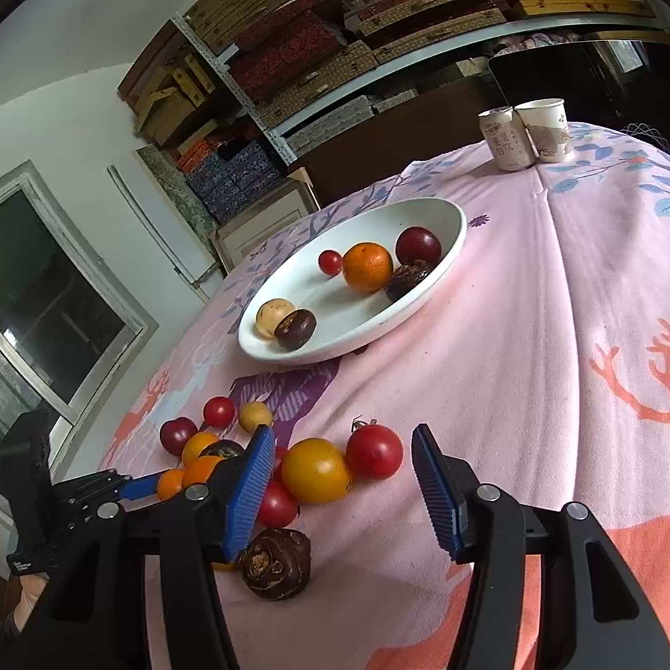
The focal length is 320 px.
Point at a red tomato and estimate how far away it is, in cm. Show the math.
Position in the image: (373, 450)
Edge pixels: (374, 423), (374, 480)
Apparent size = 480 − 423 = 57 px
Actual size ≈ 2.9 cm
Depth = focal length × actual size / apparent size = 320 × 2.9 / 57 = 16.3 cm
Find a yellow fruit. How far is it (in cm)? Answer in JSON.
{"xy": [316, 470], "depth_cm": 15.2}
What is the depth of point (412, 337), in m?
0.225
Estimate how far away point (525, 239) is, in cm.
22.8
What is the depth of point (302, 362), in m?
0.236
